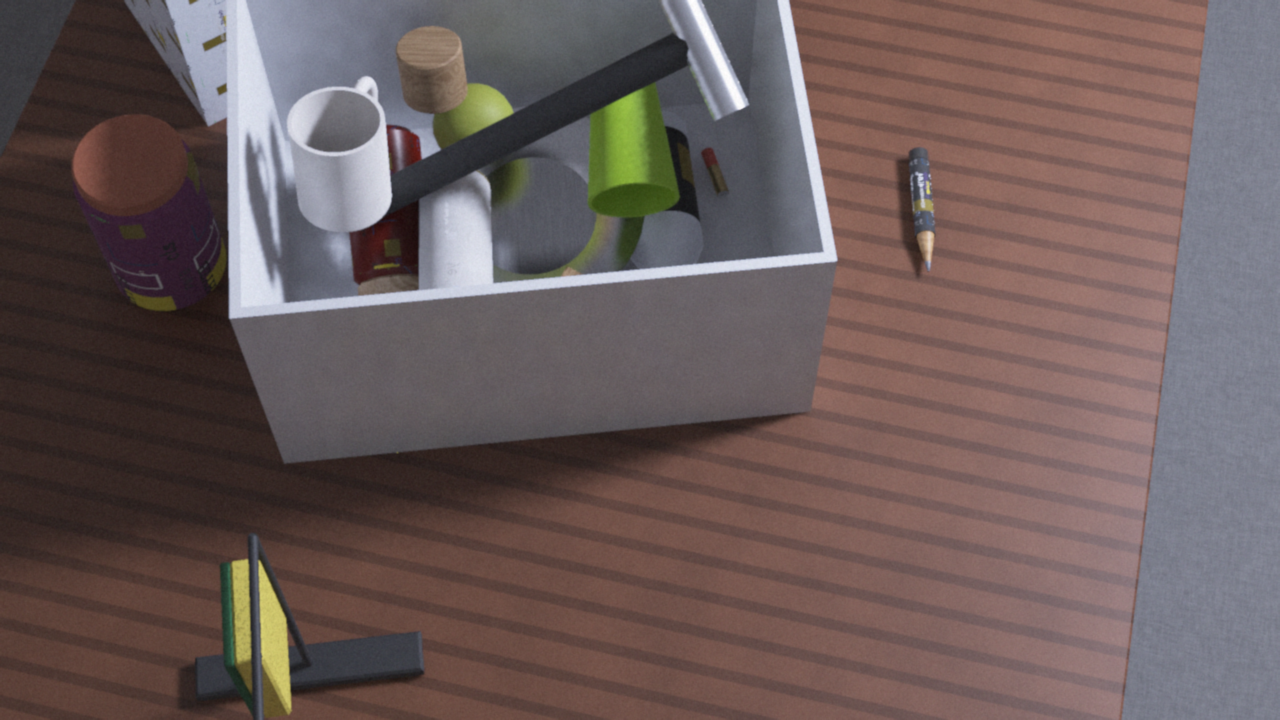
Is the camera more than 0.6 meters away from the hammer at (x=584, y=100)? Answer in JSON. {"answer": true}
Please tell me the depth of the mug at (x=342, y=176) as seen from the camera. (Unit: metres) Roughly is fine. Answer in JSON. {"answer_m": 1.3}
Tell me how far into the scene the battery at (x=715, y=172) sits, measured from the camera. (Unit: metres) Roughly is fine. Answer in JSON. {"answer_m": 1.5}
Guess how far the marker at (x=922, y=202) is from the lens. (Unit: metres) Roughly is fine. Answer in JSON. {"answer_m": 1.5}
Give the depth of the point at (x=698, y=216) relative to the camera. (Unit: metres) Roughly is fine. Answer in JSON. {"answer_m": 1.5}
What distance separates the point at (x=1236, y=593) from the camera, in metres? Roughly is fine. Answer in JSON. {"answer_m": 2.3}
